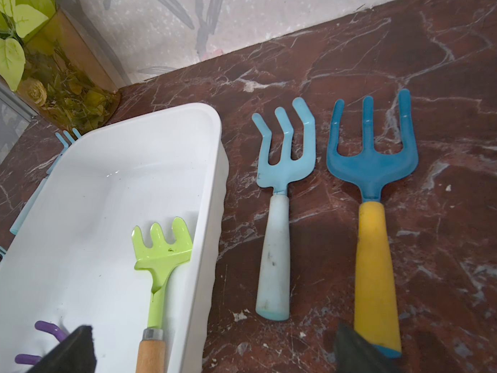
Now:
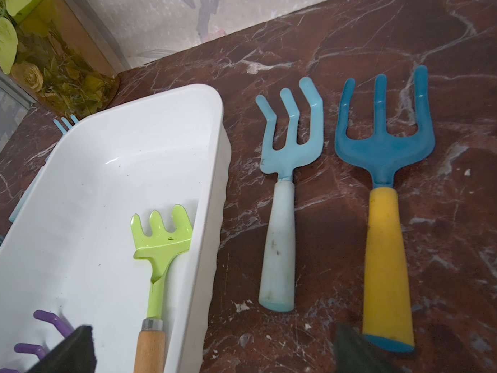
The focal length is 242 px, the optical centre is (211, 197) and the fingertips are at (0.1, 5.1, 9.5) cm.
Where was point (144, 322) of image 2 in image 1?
[145, 332]
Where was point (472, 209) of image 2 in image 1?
[453, 222]
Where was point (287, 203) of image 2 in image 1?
[282, 216]
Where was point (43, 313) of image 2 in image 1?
[44, 324]
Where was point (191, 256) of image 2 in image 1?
[191, 266]
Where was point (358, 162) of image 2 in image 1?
[348, 178]
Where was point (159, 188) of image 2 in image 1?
[159, 201]
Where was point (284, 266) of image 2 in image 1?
[279, 277]
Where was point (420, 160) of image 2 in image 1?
[405, 176]
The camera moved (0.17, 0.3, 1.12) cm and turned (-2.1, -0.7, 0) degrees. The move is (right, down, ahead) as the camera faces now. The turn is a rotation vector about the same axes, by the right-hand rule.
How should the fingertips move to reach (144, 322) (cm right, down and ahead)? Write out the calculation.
Match in image 1: (145, 332)
Lens distortion: small
Without the rotation = (145, 332) rotated by (2.1, 0.7, 0) degrees = (149, 320)
Shift in x = 149 - 144 = 5 px, too small to triangulate
Depth by eye ~ 21.2 cm
Right of the camera ~ -5.8 cm
Down from the camera ~ 10.2 cm
From the fingertips = (right, down, depth) - fingertips = (-5.8, 10.2, 21.2) - (0.1, 5.1, 9.5) = (-5.9, 5.1, 11.7) cm
Between the fingers? no
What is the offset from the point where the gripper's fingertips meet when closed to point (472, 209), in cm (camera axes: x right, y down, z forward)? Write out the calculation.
Match in image 1: (453, 222)
Lens distortion: small
Without the rotation = (453, 222) rotated by (2.1, 0.7, 0) degrees = (458, 213)
Shift in x = 458 - 472 = -14 px
Pixels from centre = 458 - 211 = 247 px
Depth = (focal length * move right - pixels from centre * move ahead) / shift = (242 * 0.17 - 247 * 1.12) / (-14) = (41.14 - 276.64) / (-14) = -235.5 / (-14) = 16.8 cm
Right of the camera = (x - centre x) * depth / focal length = (472 - 211) * 16.8 / 242 = 18.1 cm
Down from the camera = (y - centre y) * depth / focal length = (209 - 197) * 16.8 / 242 = 0.8 cm
From the fingertips = (right, down, depth) - fingertips = (18.1, 0.8, 16.8) - (0.1, 5.1, 9.5) = (18.0, -4.3, 7.3) cm
Between the fingers? no
